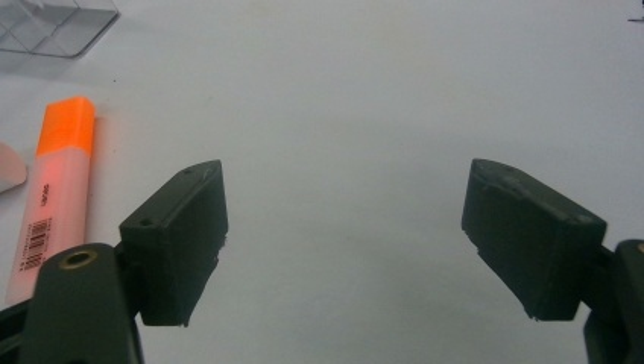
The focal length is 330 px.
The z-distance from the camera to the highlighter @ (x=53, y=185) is 16 centimeters.
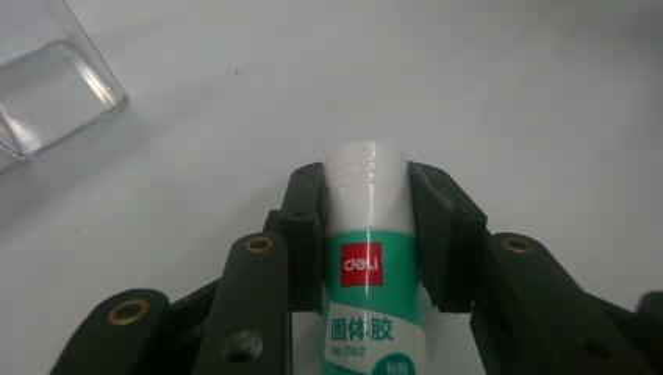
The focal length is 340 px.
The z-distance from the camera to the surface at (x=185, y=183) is 12 centimeters.
